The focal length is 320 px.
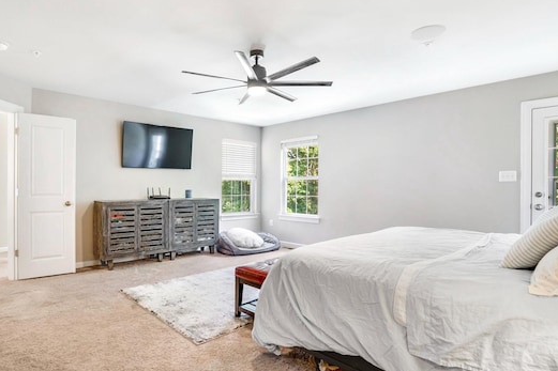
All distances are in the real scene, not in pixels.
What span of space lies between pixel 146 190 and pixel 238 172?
6.21ft

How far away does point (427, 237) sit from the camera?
2710 mm

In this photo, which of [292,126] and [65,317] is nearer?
[65,317]

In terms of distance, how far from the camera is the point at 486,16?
8.12ft

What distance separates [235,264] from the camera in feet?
15.3

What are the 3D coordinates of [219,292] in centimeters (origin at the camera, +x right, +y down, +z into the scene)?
(-65, 115, 342)

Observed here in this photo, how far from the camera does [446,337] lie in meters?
1.40

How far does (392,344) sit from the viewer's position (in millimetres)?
1550

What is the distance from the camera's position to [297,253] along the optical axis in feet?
6.87

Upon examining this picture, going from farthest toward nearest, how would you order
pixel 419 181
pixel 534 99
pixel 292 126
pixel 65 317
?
pixel 292 126, pixel 419 181, pixel 534 99, pixel 65 317

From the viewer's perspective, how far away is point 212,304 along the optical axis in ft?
10.1

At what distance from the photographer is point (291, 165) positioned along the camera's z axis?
20.6 feet

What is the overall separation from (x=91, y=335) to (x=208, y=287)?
4.47ft

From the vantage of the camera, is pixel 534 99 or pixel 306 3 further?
pixel 534 99

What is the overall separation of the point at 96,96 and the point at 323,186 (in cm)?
378

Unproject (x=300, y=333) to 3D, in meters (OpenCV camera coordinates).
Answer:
(0.12, 0.87, 1.92)

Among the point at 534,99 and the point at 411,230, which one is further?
the point at 534,99

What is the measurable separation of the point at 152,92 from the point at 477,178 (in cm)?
426

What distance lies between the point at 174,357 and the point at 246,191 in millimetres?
4609

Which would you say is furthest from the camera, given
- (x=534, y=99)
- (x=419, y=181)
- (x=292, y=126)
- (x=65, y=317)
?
(x=292, y=126)

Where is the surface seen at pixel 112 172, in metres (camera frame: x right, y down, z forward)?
(-2.51, -0.19, 4.72)

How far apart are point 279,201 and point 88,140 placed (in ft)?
11.3

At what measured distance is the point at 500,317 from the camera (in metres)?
1.31
